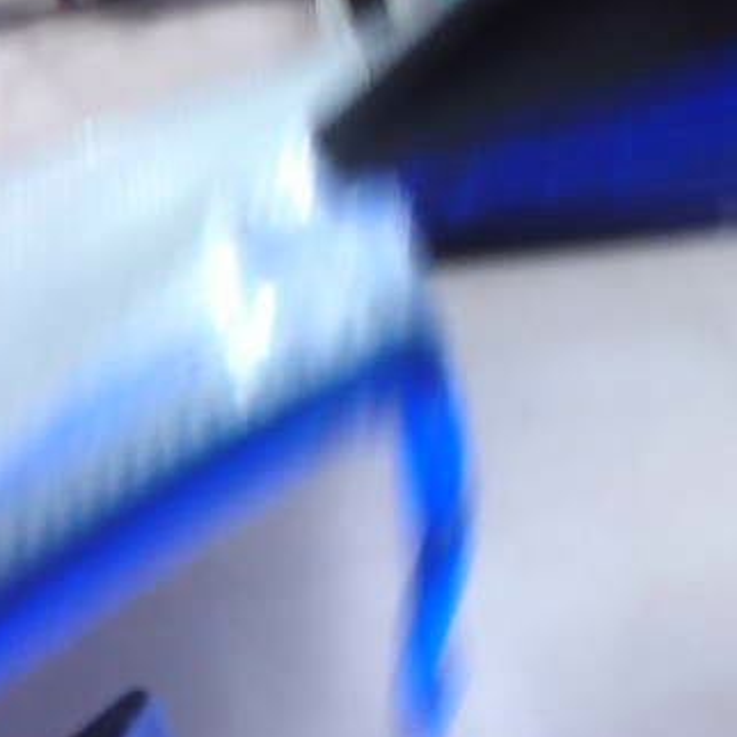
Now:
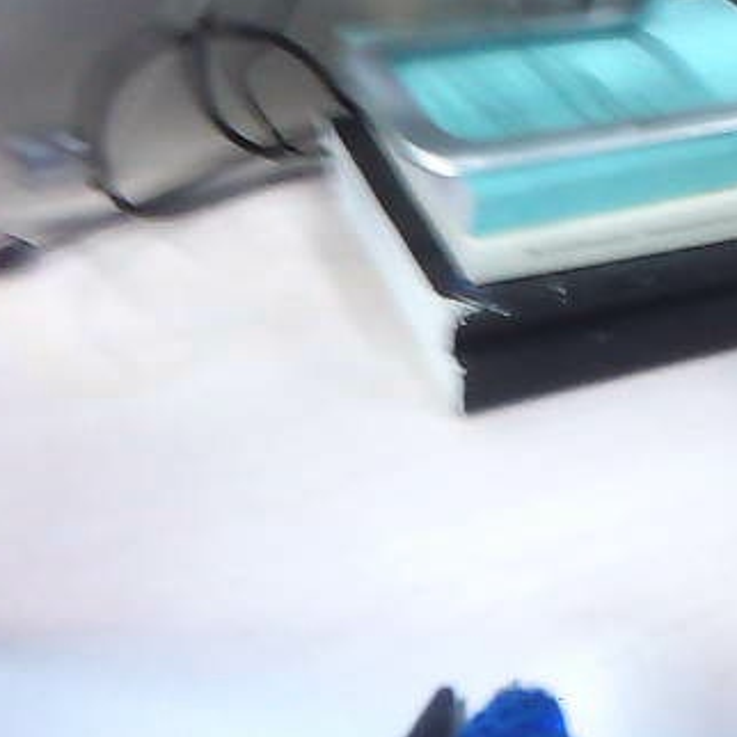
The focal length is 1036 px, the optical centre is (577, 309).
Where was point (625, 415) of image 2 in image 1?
[602, 289]
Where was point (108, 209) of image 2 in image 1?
[52, 0]
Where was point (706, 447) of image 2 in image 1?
[688, 335]
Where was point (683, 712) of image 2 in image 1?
[608, 628]
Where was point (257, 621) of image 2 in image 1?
hidden
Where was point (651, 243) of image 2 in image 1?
hidden
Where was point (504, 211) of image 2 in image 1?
hidden
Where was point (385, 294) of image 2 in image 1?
hidden
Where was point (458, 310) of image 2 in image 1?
hidden
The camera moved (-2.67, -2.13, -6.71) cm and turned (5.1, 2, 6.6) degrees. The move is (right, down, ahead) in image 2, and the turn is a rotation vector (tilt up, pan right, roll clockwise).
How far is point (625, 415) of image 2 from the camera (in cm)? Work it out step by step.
Match in image 1: (602, 289)
Lens distortion: small
Without the rotation = (602, 289) rotated by (-5.1, -2, -6.6) degrees = (569, 380)
Disparity in x = 569 - 625 = -56 px
Pixels from centre = 569 - 577 = -8 px
Depth = (focal length × move right - pixels from centre × move ahead) / disparity = (1036 × (-2.67) - (-8) × (-6.71)) / (-56) = (-2766.12 - 53.68) / (-56) = -2819.8 / (-56) = 50.4 cm
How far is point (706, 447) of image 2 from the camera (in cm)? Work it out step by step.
Match in image 1: (688, 335)
Lens distortion: small
Without the rotation = (688, 335) rotated by (-5.1, -2, -6.6) degrees = (660, 416)
Disparity in x = 660 - 706 = -46 px
Pixels from centre = 660 - 577 = 83 px
Depth = (focal length × move right - pixels from centre × move ahead) / disparity = (1036 × (-2.67) - 83 × (-6.71)) / (-46) = (-2766.12 - (-556.93)) / (-46) = -2209.19 / (-46) = 48.0 cm
